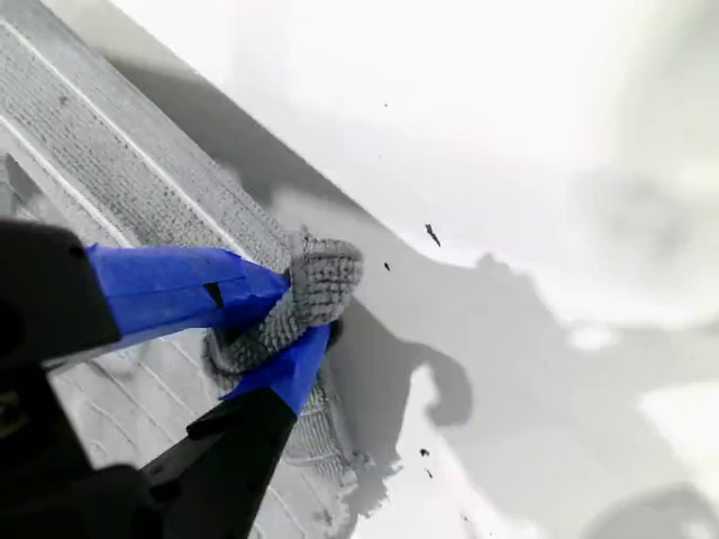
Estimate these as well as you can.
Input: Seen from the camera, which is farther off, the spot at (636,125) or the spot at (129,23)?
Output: the spot at (129,23)
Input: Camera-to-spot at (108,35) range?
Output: about 7.1in
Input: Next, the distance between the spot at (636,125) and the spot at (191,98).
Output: about 5.4in
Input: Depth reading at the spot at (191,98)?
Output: about 6.9in
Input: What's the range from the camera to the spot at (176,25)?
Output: about 6.6in
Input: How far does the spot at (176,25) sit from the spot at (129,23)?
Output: about 0.8in
